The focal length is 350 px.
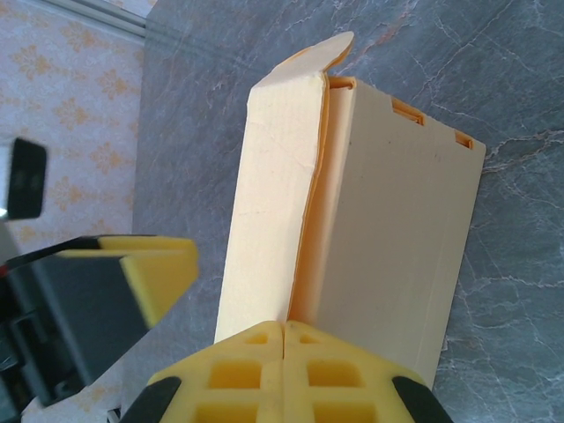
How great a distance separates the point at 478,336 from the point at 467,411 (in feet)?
0.11

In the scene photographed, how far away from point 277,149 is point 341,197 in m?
0.02

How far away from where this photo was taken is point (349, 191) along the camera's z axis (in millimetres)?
95

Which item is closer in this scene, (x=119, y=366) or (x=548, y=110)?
(x=548, y=110)

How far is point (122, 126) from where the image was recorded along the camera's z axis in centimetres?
65.0

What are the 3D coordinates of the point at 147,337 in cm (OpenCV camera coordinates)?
(-19.6, 18.2, 48.6)

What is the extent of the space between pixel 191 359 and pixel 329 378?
29 millimetres

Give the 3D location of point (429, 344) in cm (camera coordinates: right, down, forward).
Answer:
(6.3, 6.0, 15.1)

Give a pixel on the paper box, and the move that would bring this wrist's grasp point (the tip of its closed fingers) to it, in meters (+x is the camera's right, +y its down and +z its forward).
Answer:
[388, 229], offset (0.033, -0.028, 0.018)

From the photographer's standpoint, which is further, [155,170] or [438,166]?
[155,170]

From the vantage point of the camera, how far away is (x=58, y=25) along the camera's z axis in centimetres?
58.7

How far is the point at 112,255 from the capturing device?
153 millimetres

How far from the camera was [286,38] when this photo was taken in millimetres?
276

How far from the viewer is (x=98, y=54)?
62.5cm

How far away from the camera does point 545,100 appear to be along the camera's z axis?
0.14m

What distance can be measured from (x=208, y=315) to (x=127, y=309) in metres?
0.21

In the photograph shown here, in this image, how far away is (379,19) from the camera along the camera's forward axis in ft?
0.68

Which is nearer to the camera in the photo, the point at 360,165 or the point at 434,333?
the point at 360,165
